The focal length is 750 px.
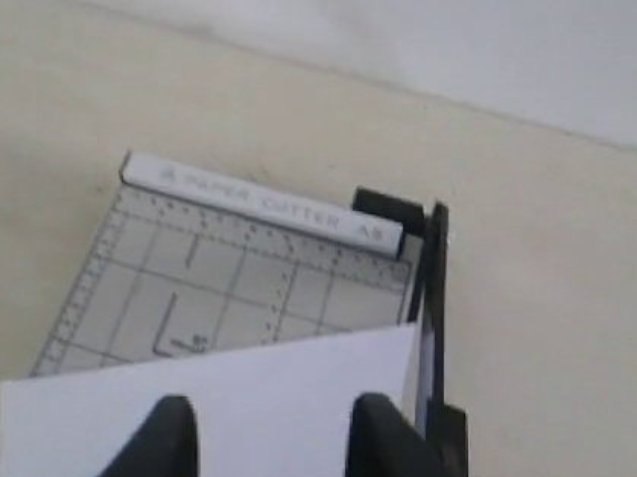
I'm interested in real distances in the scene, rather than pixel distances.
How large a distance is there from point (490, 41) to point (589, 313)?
0.580ft

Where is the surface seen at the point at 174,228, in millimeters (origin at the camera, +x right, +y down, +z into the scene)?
(-82, -6, 418)

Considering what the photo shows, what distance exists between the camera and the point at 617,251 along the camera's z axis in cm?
47.5

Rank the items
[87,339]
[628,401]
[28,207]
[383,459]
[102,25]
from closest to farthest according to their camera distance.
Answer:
[383,459] < [87,339] < [628,401] < [28,207] < [102,25]

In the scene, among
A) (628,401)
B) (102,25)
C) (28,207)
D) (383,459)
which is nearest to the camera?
(383,459)

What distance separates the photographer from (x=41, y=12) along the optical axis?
1.795 ft

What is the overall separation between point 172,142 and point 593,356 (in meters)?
0.292

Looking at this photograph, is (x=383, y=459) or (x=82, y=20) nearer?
(x=383, y=459)

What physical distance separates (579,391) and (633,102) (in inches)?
7.40

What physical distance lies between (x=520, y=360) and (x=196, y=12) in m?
0.322

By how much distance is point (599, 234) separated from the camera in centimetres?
48.1

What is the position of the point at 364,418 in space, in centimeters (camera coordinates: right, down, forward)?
(0.6, 2.6, 10.8)

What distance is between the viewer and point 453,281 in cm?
45.7

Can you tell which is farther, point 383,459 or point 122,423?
point 122,423

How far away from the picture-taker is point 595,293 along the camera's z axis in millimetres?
459

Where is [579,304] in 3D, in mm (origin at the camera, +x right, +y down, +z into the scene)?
(154, 39, 455)

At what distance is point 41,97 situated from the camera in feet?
1.664

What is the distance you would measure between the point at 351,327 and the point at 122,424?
4.98 inches

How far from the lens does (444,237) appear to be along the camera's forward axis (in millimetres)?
424

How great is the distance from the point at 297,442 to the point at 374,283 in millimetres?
98

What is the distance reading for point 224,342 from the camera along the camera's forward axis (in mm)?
386

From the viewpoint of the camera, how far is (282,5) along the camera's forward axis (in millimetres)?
505

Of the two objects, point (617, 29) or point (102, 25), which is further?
point (102, 25)
